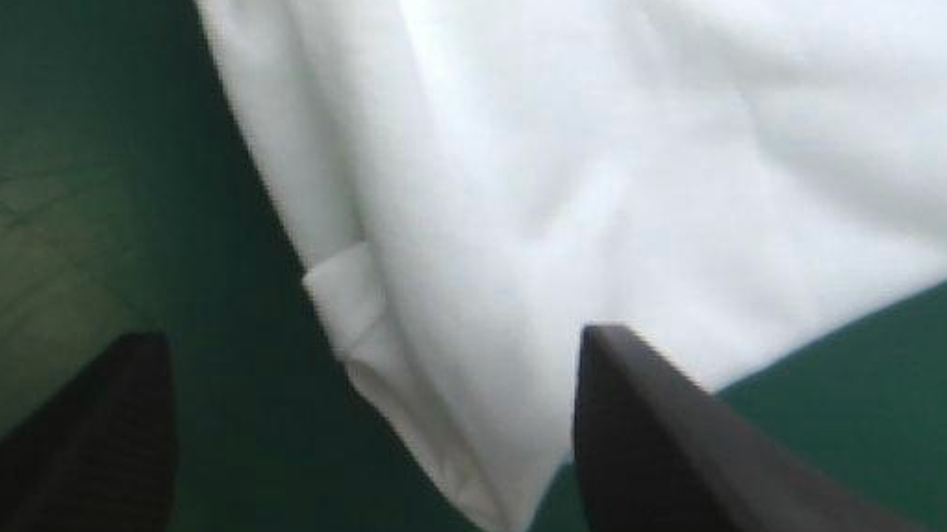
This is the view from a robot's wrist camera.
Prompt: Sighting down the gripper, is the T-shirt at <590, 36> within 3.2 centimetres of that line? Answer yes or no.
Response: no

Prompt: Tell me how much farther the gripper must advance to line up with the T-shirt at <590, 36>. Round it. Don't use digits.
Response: six centimetres

